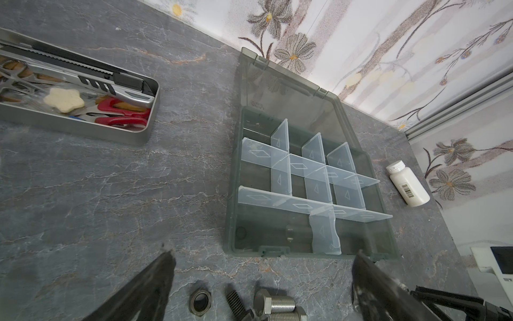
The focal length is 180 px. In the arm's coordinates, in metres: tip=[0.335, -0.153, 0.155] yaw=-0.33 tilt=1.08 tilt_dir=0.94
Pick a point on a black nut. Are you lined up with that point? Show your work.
Black nut: pixel (200, 301)
Where the gripper would land if lowered straight down: (200, 266)
Gap right in the image: about 0.004 m
Gap up in the image: about -0.030 m
Image right, in the arm's axes = (cos(yaw), sin(yaw)) = (cos(-0.33), sin(-0.33)) = (0.946, -0.324)
Image up, in the arm's axes = (-sin(yaw), cos(yaw)) = (0.324, 0.946)
Move = gap right * image right + gap up * image up = 0.004 * (0.946, -0.324) + (-0.030) * (0.324, 0.946) = (-0.006, -0.030) m
New position = tip + move = (0.335, -0.153) + (-0.006, -0.030) = (0.329, -0.183) m
Distance to move = sqrt((-0.006)^2 + (-0.030)^2) = 0.031 m
Lined up (within 0.02 m)? 0.031 >= 0.02, so no
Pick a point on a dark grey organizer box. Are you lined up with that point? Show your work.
Dark grey organizer box: pixel (264, 232)
Where the gripper would land if lowered straight down: (200, 266)
Gap right in the image: about 0.083 m
Gap up in the image: about 0.040 m
Image right, in the arm's axes = (cos(yaw), sin(yaw)) = (cos(-0.33), sin(-0.33)) = (0.946, -0.324)
Image up, in the arm's axes = (-sin(yaw), cos(yaw)) = (0.324, 0.946)
Move = gap right * image right + gap up * image up = 0.083 * (0.946, -0.324) + 0.040 * (0.324, 0.946) = (0.091, 0.011) m
New position = tip + move = (0.335, -0.153) + (0.091, 0.011) = (0.426, -0.142) m
Distance to move = sqrt(0.091^2 + 0.011^2) = 0.092 m
Lined up (within 0.02 m)? 0.092 >= 0.02, so no
